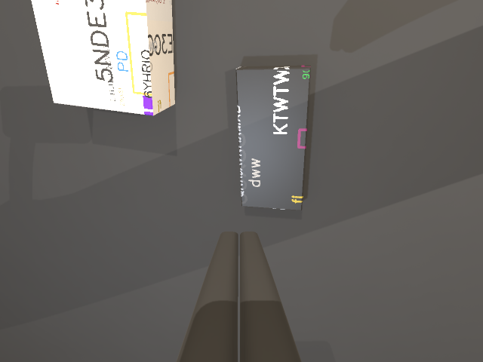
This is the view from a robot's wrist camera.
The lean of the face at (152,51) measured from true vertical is 1 degree.
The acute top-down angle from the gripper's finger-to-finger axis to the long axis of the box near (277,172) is 88 degrees.
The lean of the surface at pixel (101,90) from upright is 90 degrees.
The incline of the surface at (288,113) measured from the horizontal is 0 degrees.
